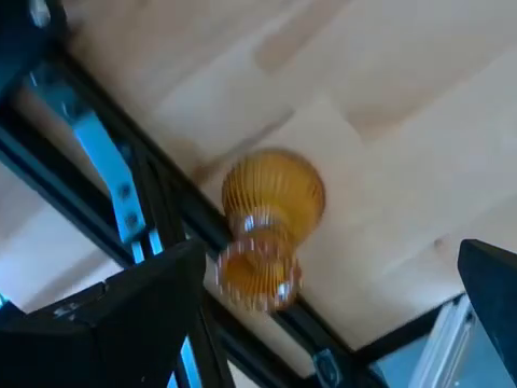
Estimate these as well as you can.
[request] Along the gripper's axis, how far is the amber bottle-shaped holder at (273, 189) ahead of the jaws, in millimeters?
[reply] 115 mm
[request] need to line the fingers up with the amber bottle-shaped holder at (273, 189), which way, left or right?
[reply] Left
